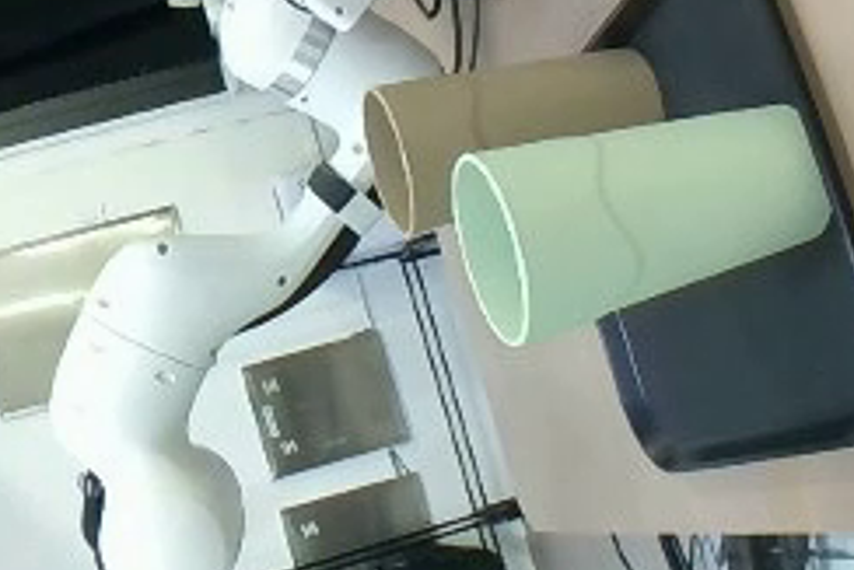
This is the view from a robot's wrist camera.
Which direction, left or right, should a viewer glance to move from the mint cup at (579, 229) over to the tan cup at (425, 124) in this picture?
left
Assuming the lens faces south, is the tan cup at (425, 124) east or west of the mint cup at (579, 229)?
east
